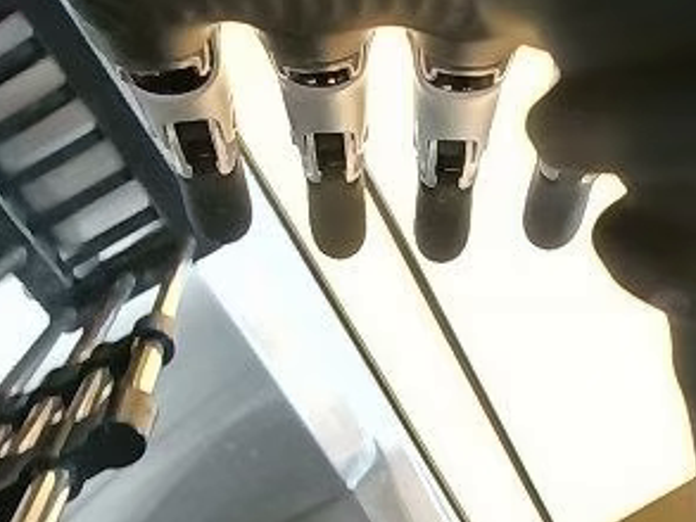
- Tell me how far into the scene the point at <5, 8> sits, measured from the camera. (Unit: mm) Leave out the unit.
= 355
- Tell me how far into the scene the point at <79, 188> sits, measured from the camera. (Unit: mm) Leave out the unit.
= 374
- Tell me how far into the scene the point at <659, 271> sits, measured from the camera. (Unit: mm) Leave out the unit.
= 63
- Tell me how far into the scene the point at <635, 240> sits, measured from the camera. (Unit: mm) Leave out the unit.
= 64
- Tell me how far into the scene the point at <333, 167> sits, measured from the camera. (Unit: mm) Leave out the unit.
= 169
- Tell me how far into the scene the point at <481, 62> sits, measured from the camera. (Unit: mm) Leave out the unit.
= 139
